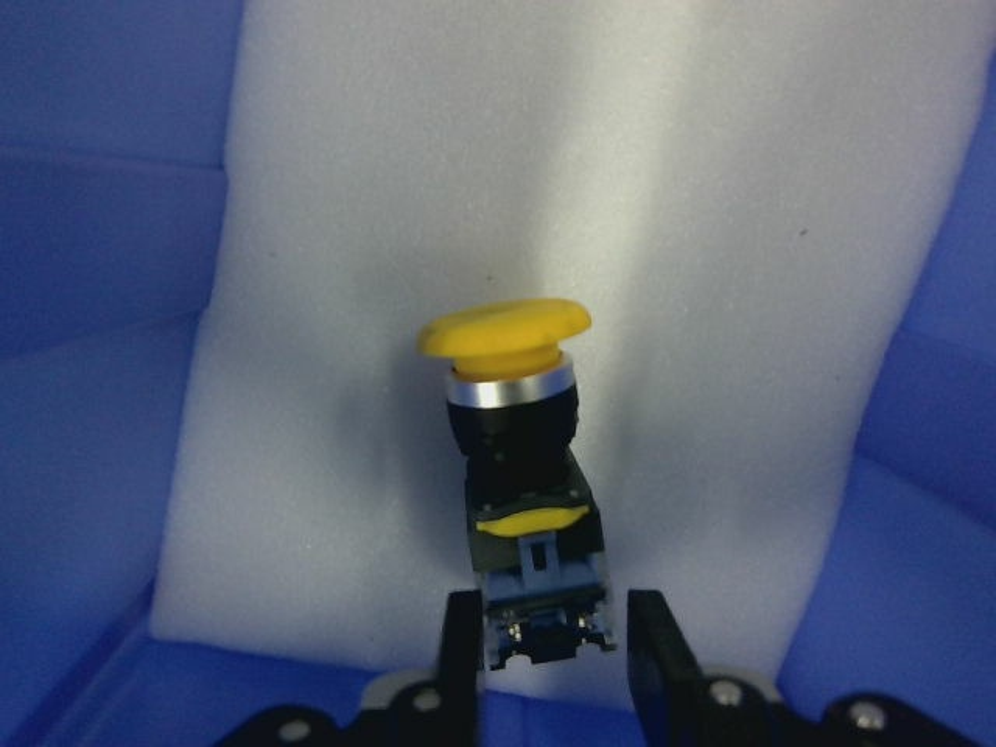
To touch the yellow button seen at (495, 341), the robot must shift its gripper 13 millimeters left, 65 millimeters up and 4 millimeters back.
